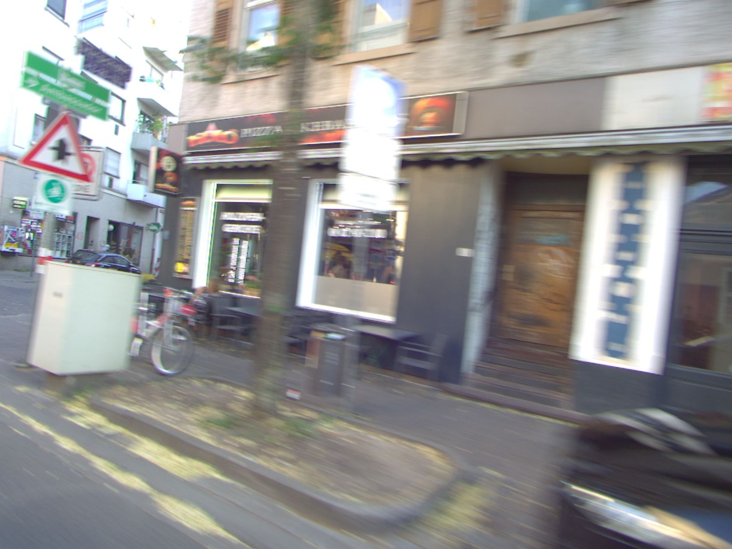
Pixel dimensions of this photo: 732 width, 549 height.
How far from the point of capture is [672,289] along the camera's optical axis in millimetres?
5696

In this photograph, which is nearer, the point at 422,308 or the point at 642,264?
the point at 642,264

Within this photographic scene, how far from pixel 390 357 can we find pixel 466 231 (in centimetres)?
218

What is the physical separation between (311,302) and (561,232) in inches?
170

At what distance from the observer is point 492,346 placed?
7.15 m

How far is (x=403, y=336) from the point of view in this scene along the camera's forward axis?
674 cm

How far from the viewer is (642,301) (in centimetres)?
558

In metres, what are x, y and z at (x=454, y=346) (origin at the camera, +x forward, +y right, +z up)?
(6.56, 1.29, -1.00)

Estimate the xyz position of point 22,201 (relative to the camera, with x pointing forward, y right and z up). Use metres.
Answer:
(18.53, -14.37, 2.94)

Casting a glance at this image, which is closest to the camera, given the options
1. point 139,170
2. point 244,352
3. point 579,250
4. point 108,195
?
point 579,250

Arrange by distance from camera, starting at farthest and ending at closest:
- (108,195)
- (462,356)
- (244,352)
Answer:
(108,195), (244,352), (462,356)

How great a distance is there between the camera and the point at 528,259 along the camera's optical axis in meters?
7.31

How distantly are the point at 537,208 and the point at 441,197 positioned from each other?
164 cm

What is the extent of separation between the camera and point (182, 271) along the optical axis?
31.0 feet

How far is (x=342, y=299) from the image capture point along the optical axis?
7.91 metres

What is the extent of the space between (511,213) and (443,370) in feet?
8.96

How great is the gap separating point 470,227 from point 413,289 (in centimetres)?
123

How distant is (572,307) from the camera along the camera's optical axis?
22.7 feet

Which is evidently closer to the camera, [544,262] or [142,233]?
[544,262]

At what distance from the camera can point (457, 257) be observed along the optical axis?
6.64 m

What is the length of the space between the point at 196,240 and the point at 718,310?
10666 millimetres

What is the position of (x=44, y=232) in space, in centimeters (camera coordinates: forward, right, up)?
(2045, -1483, 187)

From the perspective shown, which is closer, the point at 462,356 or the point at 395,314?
the point at 462,356
